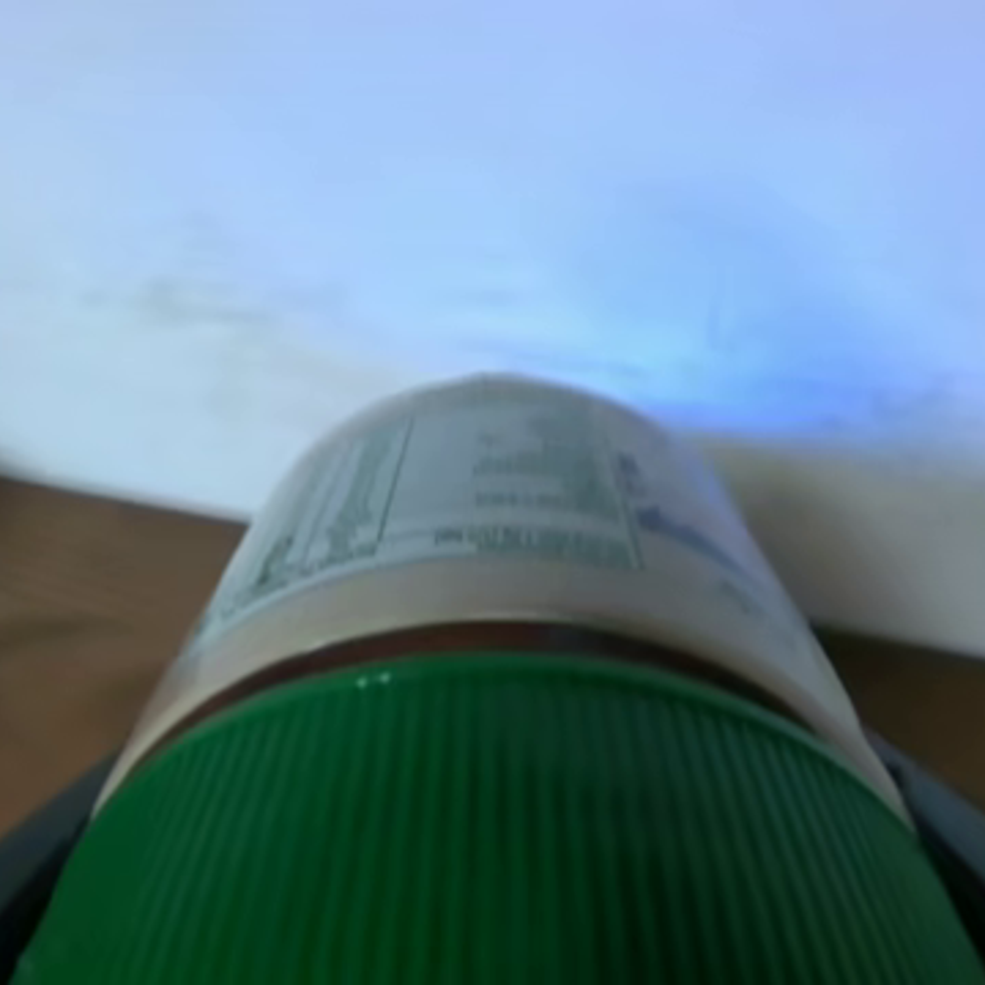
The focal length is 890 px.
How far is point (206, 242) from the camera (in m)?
0.310
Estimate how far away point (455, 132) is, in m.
0.247
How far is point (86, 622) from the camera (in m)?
0.427
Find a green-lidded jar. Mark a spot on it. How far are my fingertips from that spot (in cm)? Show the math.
Where the fingertips would meet: at (474, 814), depth ≈ 9.5 cm
Green-lidded jar: at (518, 816), depth ≈ 5.0 cm
Ahead = object depth - fingertip depth = 5.0 - 9.5 = -4.5 cm
Right of the fingertips ≈ 0.3 cm
Down from the fingertips ≈ -1.6 cm
Straight-line distance = sqrt(ahead^2 + right^2 + down^2) = sqrt((-4.5)^2 + 0.3^2 + (-1.6)^2) = 4.8 cm
